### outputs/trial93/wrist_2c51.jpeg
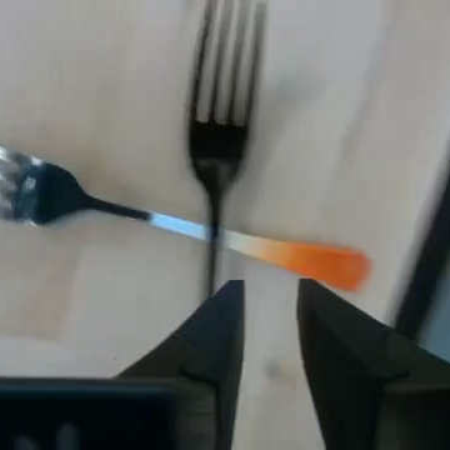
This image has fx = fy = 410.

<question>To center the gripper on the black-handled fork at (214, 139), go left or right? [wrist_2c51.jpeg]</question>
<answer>left</answer>
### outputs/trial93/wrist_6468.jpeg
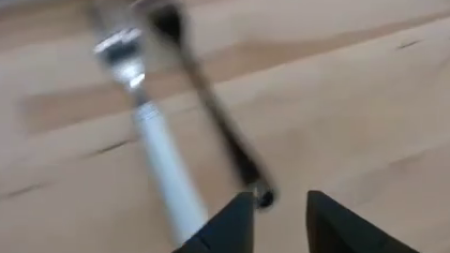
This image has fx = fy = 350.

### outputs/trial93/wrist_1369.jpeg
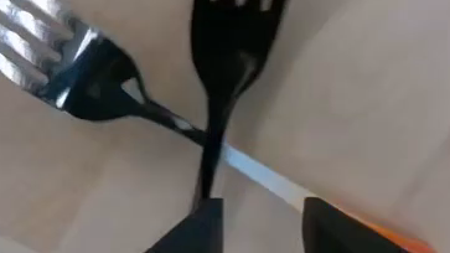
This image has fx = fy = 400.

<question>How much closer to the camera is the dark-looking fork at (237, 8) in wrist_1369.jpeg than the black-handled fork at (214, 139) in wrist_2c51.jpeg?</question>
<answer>42 millimetres</answer>
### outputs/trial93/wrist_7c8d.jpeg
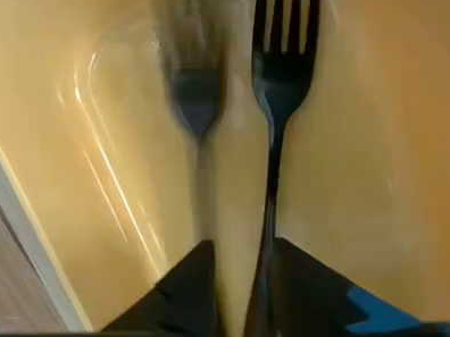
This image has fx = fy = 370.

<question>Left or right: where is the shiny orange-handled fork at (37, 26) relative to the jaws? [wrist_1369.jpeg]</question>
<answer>left</answer>
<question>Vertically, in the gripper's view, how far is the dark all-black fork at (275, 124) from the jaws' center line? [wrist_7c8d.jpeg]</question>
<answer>up 30 millimetres</answer>
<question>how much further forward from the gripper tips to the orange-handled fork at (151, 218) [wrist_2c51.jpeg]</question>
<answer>roughly 42 millimetres</answer>
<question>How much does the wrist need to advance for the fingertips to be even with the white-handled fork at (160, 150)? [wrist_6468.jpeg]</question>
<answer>roughly 99 millimetres</answer>
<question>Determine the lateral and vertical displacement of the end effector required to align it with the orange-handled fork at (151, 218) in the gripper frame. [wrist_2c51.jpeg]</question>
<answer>left 42 millimetres, up 9 millimetres</answer>
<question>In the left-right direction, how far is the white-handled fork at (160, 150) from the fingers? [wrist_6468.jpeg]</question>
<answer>left 66 millimetres</answer>
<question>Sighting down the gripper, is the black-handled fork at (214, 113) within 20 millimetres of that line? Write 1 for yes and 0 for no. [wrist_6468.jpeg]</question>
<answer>0</answer>
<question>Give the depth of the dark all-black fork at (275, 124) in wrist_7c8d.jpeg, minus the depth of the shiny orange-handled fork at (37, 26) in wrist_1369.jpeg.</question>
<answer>51 millimetres</answer>
